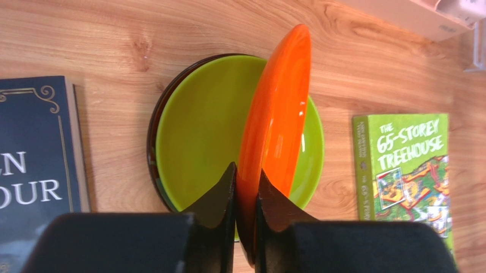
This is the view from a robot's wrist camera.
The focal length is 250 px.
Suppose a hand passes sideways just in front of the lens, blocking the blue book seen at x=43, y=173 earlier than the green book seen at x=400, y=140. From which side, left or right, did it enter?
Left.
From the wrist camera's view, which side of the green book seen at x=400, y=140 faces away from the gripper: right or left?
Right.
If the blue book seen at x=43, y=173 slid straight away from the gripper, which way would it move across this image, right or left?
Left.
